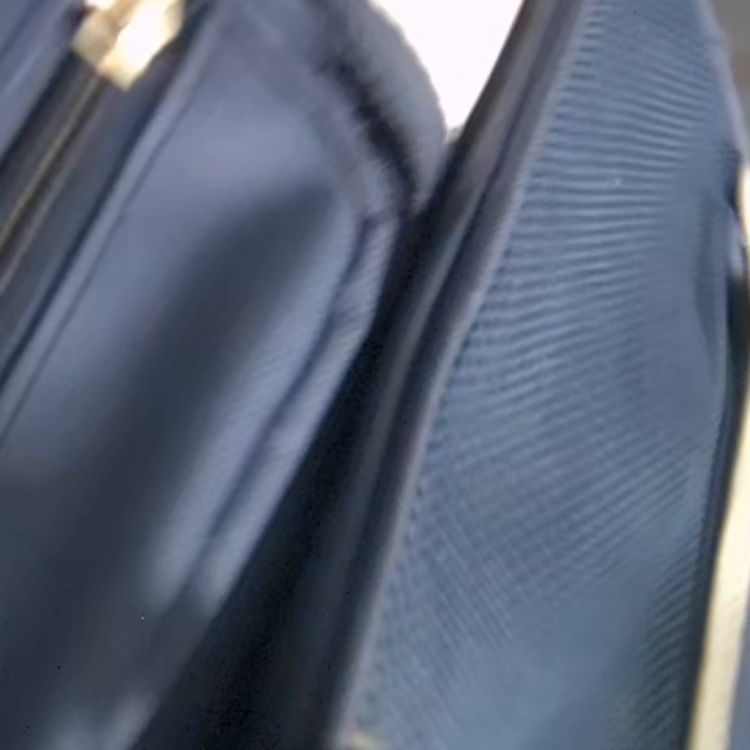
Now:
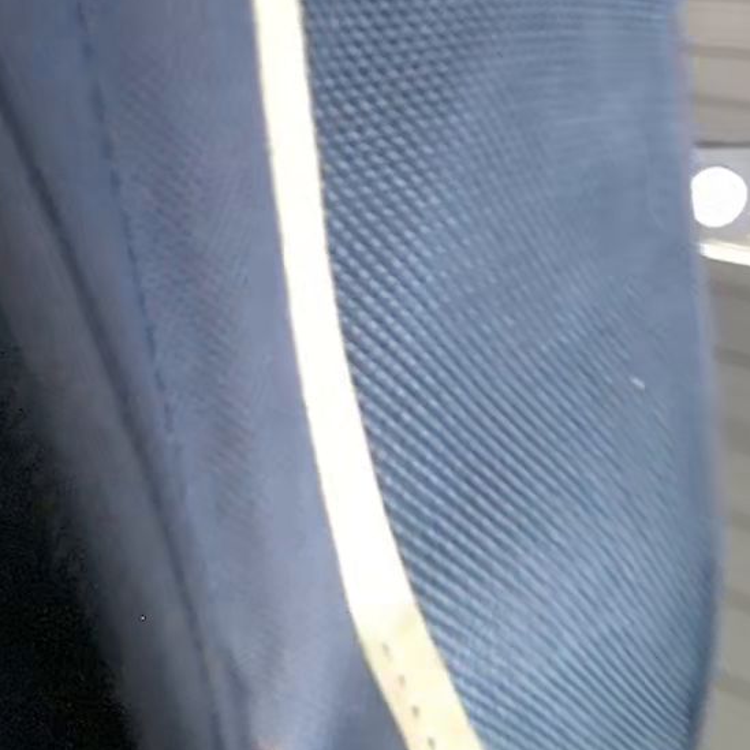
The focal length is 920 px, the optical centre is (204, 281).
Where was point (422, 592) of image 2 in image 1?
out of view
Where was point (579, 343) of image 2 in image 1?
out of view
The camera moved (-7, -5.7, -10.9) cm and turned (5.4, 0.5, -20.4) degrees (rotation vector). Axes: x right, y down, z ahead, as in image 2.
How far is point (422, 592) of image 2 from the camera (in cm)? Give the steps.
Match in image 1: out of view, so can't triangulate
Estimated depth ≈ 11.2 cm
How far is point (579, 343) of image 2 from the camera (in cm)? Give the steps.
Match in image 1: out of view, so can't triangulate
Estimated depth ≈ 12.9 cm
